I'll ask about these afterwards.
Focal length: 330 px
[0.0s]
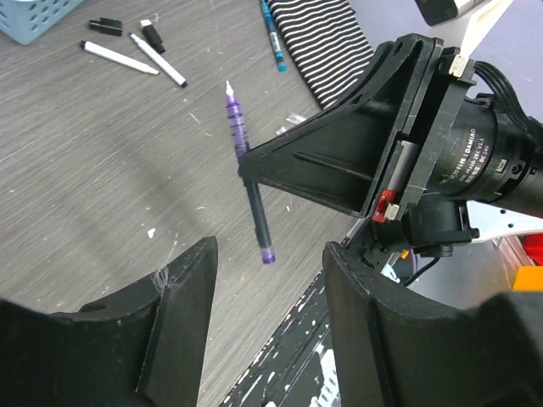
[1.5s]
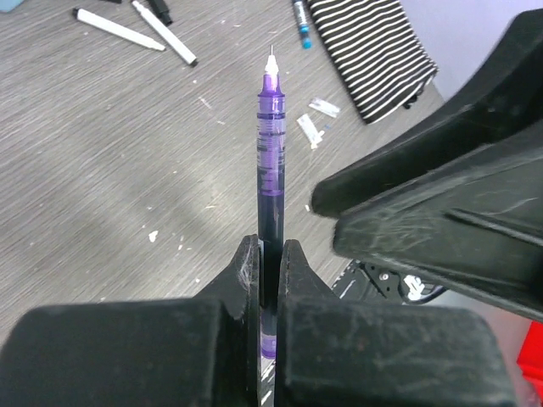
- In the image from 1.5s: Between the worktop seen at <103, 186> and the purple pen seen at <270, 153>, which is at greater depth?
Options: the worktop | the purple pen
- the worktop
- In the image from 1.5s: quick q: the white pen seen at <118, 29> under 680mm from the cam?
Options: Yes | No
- Yes
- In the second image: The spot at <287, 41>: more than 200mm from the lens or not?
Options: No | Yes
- Yes
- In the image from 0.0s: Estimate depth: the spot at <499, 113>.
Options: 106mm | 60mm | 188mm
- 188mm
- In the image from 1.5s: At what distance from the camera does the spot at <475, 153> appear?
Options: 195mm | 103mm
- 103mm
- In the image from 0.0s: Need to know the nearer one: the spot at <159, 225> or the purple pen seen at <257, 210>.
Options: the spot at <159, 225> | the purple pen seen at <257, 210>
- the purple pen seen at <257, 210>
